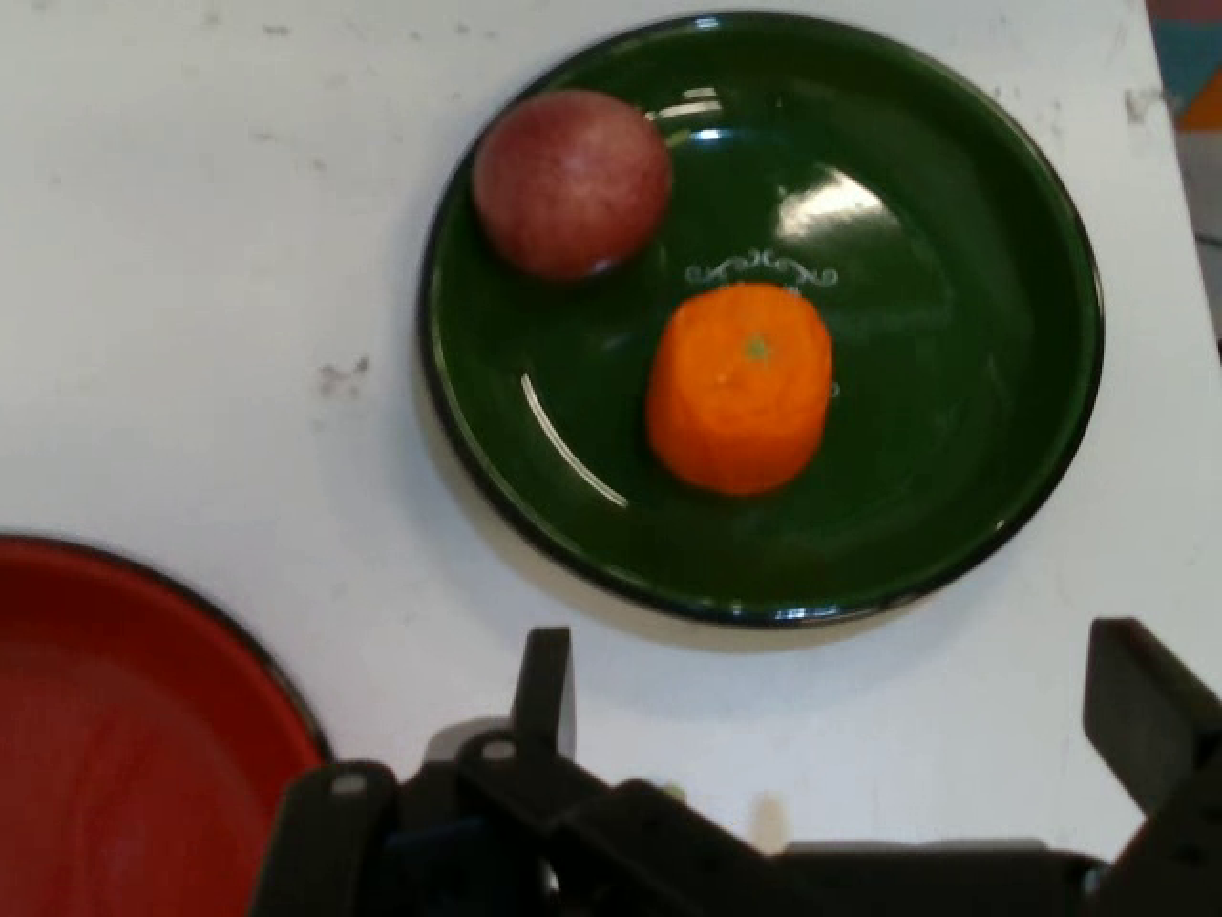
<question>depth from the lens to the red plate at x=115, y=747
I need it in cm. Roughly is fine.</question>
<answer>35 cm.</answer>
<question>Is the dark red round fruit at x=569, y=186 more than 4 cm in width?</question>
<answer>Yes.</answer>
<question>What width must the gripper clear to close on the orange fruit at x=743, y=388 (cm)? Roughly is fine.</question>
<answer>6 cm.</answer>
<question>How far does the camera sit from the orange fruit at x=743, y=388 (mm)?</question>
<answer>351 mm.</answer>
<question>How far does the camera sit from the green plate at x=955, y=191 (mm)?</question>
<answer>423 mm.</answer>
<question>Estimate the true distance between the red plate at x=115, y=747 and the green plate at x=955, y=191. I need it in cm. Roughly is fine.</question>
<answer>34 cm.</answer>
